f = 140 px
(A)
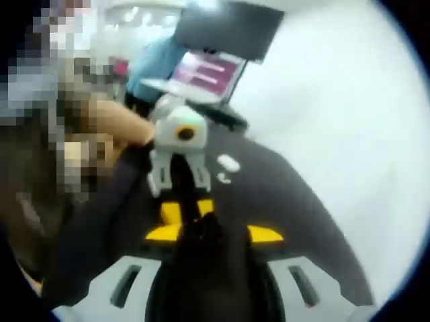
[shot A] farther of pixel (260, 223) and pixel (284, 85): Pixel (284, 85)
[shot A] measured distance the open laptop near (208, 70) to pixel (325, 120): 27 inches
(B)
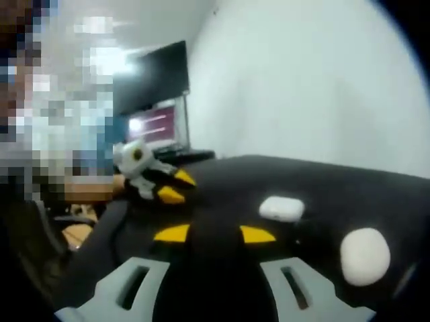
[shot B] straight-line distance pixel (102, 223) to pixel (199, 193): 8 inches
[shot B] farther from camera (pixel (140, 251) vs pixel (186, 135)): Pixel (186, 135)
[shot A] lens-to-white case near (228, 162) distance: 15 inches
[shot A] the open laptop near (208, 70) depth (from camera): 27 inches
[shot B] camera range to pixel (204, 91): 58 inches
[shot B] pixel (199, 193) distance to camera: 12 inches
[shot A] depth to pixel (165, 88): 22 inches
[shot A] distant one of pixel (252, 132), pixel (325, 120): Pixel (252, 132)
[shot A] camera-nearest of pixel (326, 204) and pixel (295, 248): Pixel (295, 248)
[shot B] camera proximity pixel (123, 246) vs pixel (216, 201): Pixel (123, 246)
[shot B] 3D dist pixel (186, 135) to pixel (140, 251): 103 inches
